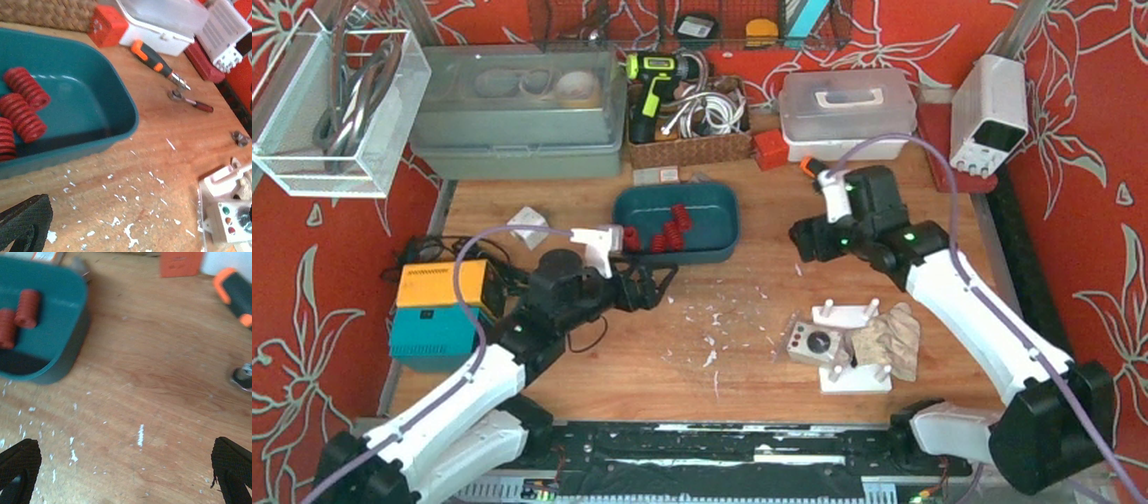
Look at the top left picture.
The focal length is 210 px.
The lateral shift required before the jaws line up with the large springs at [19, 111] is 144 millimeters left.
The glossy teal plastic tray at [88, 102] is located 266 millimeters from the end effector's fingertips.
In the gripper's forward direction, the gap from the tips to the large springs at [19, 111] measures 140 millimeters.
